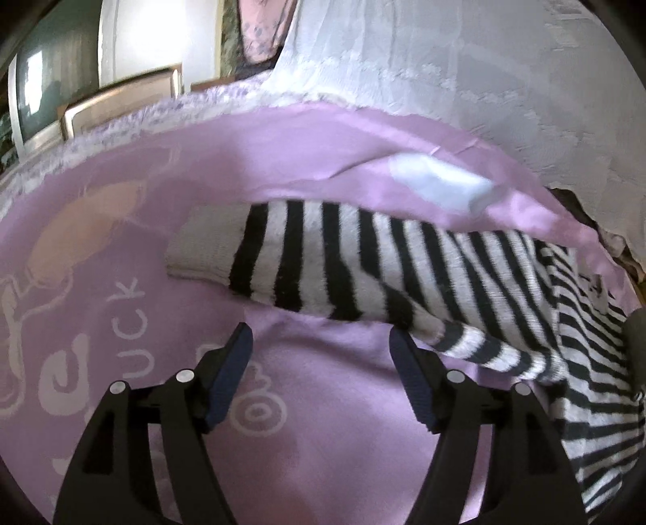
Seen from the camera, the point at (267, 442) lies at a depth of nine centimetres.
In the comparison between the point at (394, 422) and the point at (142, 187), the closer to the camera is the point at (394, 422).
Looking through the camera, the point at (498, 207) is about twenty-three centimetres away.
Along the camera's viewing axis, the point at (234, 147) is twenty-six centimetres out.
The distance between the lens and the point at (373, 396) is eleven centimetres.
The 3D distance between the point at (267, 442) and the point at (234, 147) comes to twenty-nine centimetres.
